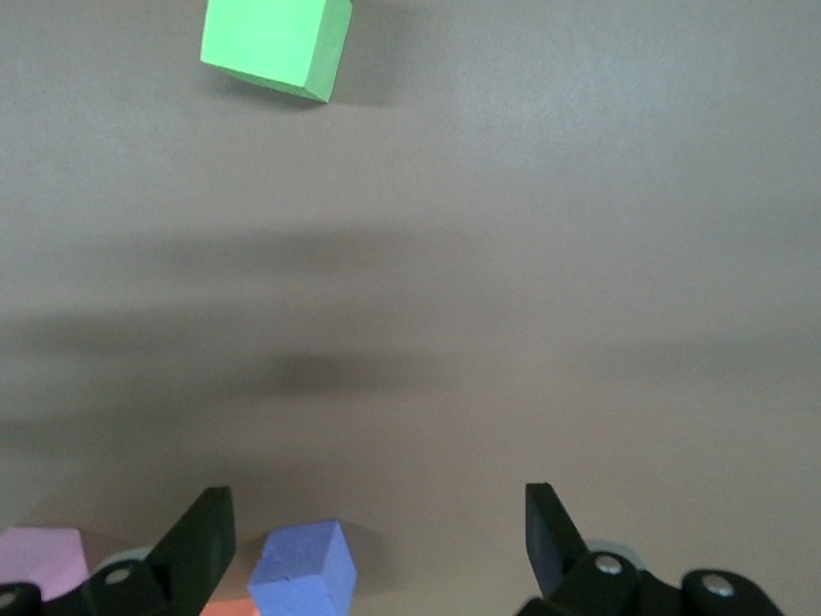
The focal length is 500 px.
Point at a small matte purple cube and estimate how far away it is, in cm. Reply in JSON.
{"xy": [303, 576], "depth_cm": 35.5}
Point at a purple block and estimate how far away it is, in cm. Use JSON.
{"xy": [44, 557], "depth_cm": 39.7}
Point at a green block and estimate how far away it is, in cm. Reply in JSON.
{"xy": [272, 44], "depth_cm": 25.0}
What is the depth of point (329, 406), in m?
0.38
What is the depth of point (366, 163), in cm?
33.1
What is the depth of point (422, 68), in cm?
31.3
